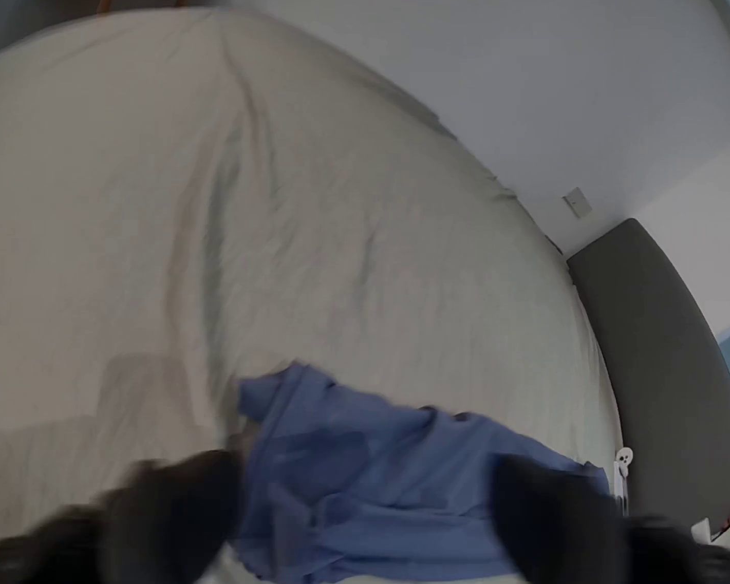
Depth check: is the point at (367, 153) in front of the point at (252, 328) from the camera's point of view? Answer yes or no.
no

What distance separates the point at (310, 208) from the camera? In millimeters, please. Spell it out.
two hundred eighty-four millimetres

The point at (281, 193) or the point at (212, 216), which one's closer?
the point at (212, 216)

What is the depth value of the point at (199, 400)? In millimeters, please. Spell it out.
one hundred thirty-seven millimetres

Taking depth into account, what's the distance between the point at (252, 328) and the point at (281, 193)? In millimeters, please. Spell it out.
one hundred fifty millimetres

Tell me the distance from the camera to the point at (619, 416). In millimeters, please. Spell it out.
seven hundred sixty-three millimetres

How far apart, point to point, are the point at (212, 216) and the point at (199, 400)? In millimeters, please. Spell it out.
one hundred forty-two millimetres

